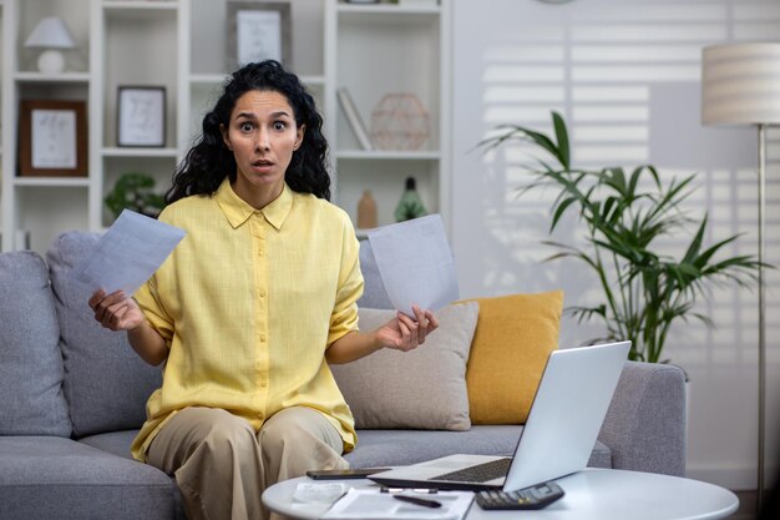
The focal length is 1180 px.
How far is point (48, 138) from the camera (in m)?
4.336
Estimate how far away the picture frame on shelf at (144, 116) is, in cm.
440.2
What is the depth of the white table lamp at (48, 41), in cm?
428.1
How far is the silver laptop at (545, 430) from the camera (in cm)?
179.5
